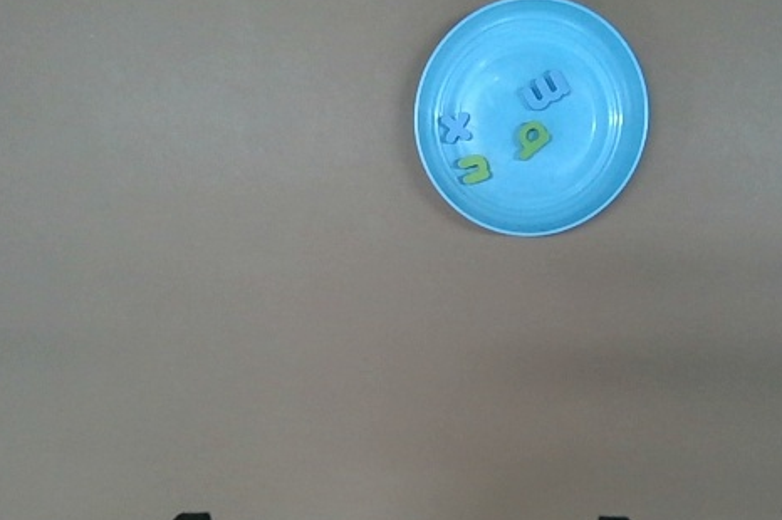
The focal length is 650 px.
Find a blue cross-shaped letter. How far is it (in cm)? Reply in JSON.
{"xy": [452, 123], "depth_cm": 56.9}
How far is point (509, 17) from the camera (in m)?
0.55
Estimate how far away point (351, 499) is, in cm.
65.3
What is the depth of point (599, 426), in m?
0.63
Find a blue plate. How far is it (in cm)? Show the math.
Location: (531, 108)
Edge pixels: (415, 115), (648, 115)
Apparent size = 648 - 415 = 233 px
Actual size ≈ 19.9 cm
Distance from the camera = focal length × actual size / apparent size = 650 × 19.9 / 233 = 55.5 cm
